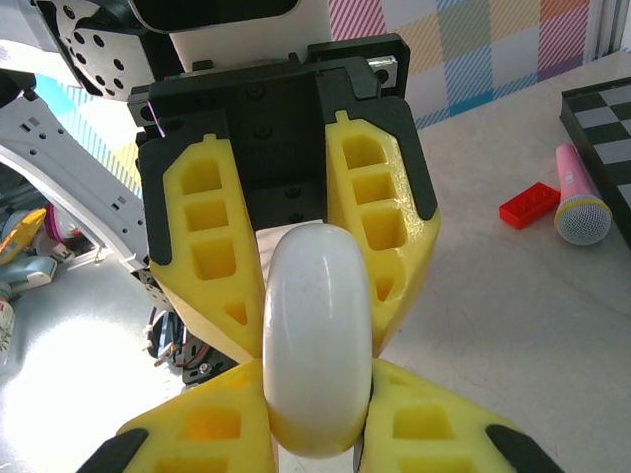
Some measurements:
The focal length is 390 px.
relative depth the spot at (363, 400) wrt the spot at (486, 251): -40.5 centimetres.
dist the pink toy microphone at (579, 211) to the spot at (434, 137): 30.7 centimetres.
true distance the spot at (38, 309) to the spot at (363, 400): 83.7 centimetres.
